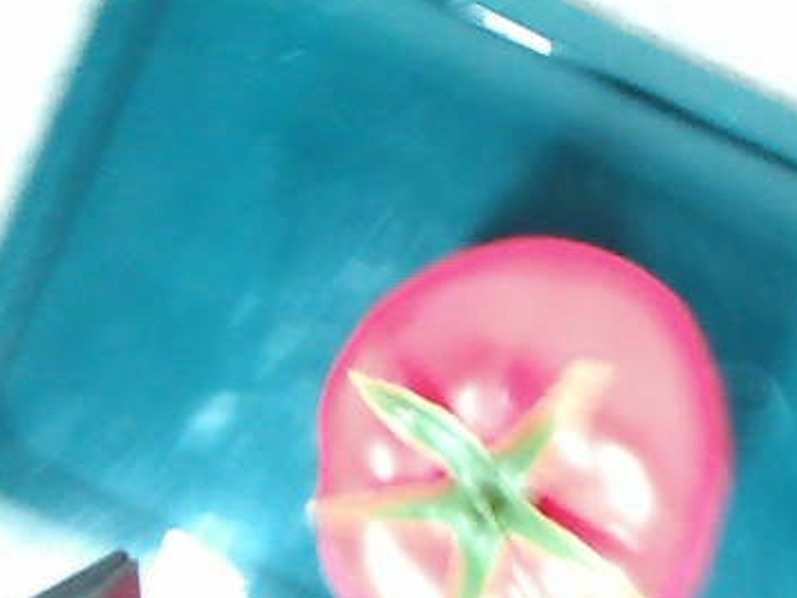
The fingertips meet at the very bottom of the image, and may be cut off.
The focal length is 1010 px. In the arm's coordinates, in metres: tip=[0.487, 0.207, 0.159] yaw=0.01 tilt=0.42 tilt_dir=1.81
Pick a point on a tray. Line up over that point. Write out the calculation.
Tray: at (319, 101)
Where the gripper would land: (544, 526)
Offset right in the picture ≈ -0.057 m
Offset up in the picture ≈ 0.088 m
Picture right, in the arm's axes = (cos(yaw), sin(yaw)) = (cos(0.01), sin(0.01)) = (1.000, 0.010)
Picture up, in the arm's axes = (-sin(yaw), cos(yaw)) = (-0.010, 1.000)
Move = offset right * picture right + offset up * picture up = -0.057 * (1.000, 0.010) + 0.088 * (-0.010, 1.000) = (-0.058, 0.087) m
New position = tip + move = (0.487, 0.207) + (-0.058, 0.087) = (0.429, 0.294) m
Distance to move = sqrt((-0.058)^2 + 0.087^2) = 0.105 m
Lined up already (within 0.02 m)? 0.105 >= 0.02, so no
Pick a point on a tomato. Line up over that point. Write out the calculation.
Tomato: at (527, 437)
Where the gripper would land: (544, 526)
Offset right in the picture ≈ -0.004 m
Offset up in the picture ≈ 0.014 m
Picture right, in the arm's axes = (cos(yaw), sin(yaw)) = (cos(0.01), sin(0.01)) = (1.000, 0.010)
Picture up, in the arm's axes = (-sin(yaw), cos(yaw)) = (-0.010, 1.000)
Move = offset right * picture right + offset up * picture up = -0.004 * (1.000, 0.010) + 0.014 * (-0.010, 1.000) = (-0.004, 0.014) m
New position = tip + move = (0.487, 0.207) + (-0.004, 0.014) = (0.483, 0.221) m
Distance to move = sqrt((-0.004)^2 + 0.014^2) = 0.015 m
Lined up already (within 0.02 m)? 0.015 < 0.02, so yes
